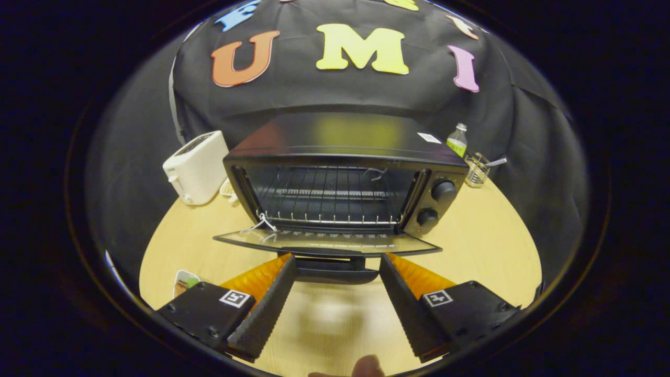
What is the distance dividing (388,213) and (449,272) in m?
0.191

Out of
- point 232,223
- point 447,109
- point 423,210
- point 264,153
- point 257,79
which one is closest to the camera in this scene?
point 264,153

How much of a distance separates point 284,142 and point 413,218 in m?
0.220

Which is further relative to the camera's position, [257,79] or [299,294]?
[257,79]

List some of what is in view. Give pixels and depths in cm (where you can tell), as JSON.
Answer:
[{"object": "small bottle", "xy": [457, 140], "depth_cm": 40.5}, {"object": "bare wire rack", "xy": [324, 204]}, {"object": "white toaster", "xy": [196, 166]}, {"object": "black toaster oven", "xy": [345, 172]}, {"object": "wire holder", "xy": [476, 168]}]

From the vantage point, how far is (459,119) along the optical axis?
2.013ft

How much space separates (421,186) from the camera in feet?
0.644

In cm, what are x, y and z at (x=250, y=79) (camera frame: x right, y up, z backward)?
(-36.2, 51.6, -45.6)

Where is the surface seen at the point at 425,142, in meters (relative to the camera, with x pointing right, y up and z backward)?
(0.126, 0.082, -0.215)

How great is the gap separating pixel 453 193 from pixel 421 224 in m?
0.075

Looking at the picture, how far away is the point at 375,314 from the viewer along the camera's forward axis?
18.5 cm

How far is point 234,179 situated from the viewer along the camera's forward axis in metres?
0.194

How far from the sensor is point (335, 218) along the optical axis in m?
0.285

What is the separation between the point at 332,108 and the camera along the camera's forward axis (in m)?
0.593

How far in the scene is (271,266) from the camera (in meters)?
0.116

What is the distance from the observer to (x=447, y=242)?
28.7cm

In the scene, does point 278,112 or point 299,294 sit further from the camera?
point 278,112
